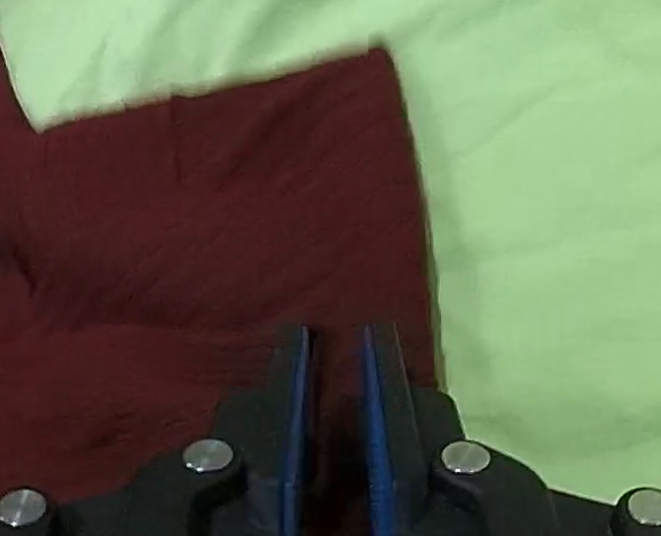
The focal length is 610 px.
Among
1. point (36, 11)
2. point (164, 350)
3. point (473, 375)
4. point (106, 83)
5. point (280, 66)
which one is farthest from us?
point (36, 11)

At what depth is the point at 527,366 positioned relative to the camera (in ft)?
0.473

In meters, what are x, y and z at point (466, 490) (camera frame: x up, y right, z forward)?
(-0.031, 0.018, 0.077)

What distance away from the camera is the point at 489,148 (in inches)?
6.92

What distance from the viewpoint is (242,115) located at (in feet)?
0.760

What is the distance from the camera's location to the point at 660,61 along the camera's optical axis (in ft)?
0.513

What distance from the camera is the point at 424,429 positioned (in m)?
0.093

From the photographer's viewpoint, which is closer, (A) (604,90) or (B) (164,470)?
(B) (164,470)

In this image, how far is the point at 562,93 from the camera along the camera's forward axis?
0.169m

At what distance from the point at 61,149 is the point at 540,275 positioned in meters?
0.227

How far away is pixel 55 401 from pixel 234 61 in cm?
16.3

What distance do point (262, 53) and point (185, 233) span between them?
0.090 meters

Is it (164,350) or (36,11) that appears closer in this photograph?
(164,350)

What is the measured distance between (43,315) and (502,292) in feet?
0.630

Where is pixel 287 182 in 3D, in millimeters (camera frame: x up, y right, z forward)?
(29, -15, 204)

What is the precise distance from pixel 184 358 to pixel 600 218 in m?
0.131

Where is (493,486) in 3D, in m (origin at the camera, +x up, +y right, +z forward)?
(-0.030, 0.022, 0.077)

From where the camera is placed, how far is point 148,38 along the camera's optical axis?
28.5cm

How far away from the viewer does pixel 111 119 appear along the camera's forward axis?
269 millimetres

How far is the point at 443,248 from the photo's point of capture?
17.1 cm

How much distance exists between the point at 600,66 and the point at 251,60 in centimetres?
15.0

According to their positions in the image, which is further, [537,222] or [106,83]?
[106,83]

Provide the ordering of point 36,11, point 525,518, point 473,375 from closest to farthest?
point 525,518, point 473,375, point 36,11
